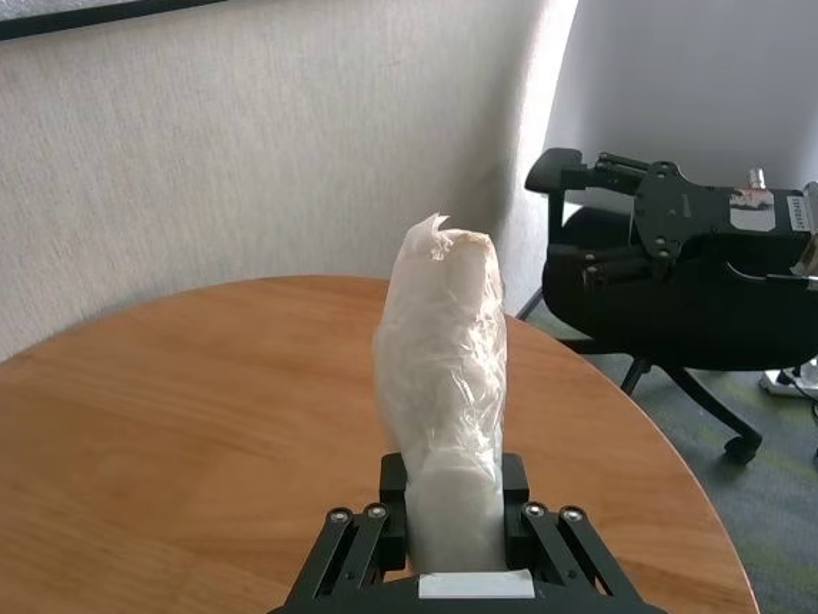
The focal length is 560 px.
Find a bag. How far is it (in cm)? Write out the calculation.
Location: (446, 353)
Endpoints: (377, 393), (504, 393)
Size in the image = 504 − 377 = 127 px
Real size ≈ 3.9 cm
Distance from the camera = focal length × real size / size in the image = 560 × 3.9 / 127 = 17.2 cm
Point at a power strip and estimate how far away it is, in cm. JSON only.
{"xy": [811, 384], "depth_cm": 145.0}
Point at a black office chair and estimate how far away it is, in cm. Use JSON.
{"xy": [710, 324], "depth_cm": 99.9}
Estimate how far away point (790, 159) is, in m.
1.097
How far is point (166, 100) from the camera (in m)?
0.525
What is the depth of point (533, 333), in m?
0.492
